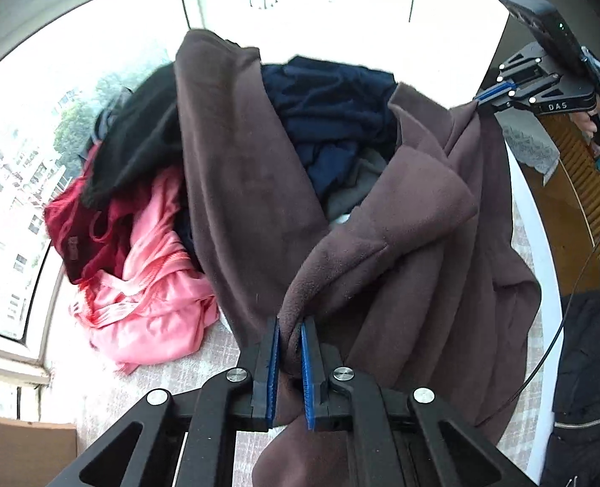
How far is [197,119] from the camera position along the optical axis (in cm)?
16.0

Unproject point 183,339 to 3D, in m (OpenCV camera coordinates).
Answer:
(-0.114, 0.093, 0.223)

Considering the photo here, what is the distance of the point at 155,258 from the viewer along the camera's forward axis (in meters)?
0.210

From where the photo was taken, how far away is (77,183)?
0.734 feet

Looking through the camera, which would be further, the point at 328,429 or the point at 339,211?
the point at 339,211

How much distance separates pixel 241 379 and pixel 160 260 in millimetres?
178

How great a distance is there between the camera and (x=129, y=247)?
0.744ft

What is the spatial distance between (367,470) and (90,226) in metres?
0.300

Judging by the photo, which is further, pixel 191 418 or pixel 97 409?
pixel 97 409

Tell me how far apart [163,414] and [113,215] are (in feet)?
0.730

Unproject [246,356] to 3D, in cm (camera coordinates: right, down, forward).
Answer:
(-1.9, 4.1, 8.7)

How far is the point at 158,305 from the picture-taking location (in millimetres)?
213

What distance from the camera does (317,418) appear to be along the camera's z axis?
6.2 centimetres

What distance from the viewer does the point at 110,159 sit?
8.22 inches

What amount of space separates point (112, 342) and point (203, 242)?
190 mm

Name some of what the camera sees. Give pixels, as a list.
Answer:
- brown fleece garment [413, 239]

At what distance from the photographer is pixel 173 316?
0.219 metres

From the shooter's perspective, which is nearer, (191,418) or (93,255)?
(191,418)
